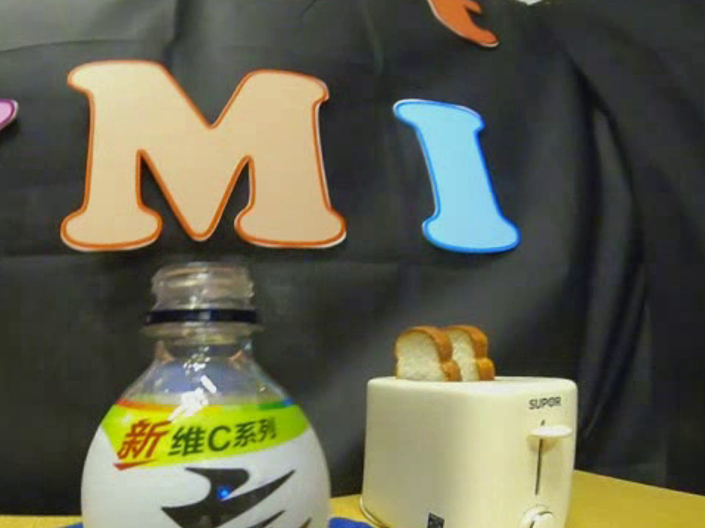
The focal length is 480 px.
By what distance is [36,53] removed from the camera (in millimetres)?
508

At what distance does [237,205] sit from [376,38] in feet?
1.610

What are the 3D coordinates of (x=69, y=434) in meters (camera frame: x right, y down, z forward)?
(-0.308, 0.208, 0.417)

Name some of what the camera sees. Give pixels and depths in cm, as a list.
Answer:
- toaster (470, 468): 29.3 cm

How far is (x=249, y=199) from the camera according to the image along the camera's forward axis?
56.0 cm

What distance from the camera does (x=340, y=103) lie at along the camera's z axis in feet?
2.224

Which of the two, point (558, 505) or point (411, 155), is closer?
point (558, 505)

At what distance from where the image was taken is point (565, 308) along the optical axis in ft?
2.366

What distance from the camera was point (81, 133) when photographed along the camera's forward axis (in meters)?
0.494

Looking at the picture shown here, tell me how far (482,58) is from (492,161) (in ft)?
0.989

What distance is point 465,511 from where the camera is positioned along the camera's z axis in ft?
0.932

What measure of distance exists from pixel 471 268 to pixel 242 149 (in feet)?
1.228

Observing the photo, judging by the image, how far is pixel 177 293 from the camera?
0.323 ft

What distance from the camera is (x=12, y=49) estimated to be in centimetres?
49.9

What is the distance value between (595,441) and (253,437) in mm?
821

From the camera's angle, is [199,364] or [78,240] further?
[78,240]

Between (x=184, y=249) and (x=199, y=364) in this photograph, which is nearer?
(x=199, y=364)

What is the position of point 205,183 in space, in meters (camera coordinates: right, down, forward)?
(-0.166, -0.114, 0.536)
